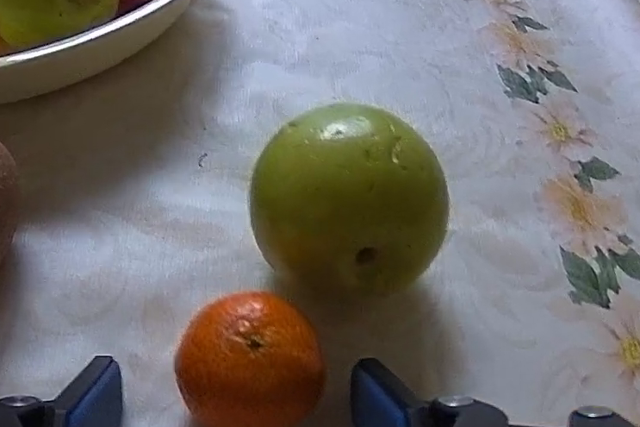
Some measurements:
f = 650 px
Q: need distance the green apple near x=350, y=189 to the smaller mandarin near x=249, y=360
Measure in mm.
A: 46 millimetres
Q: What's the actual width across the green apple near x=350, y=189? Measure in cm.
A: 5.0 centimetres
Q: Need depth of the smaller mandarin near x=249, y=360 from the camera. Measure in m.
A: 0.138 metres
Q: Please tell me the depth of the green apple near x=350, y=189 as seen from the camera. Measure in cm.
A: 15.0 centimetres
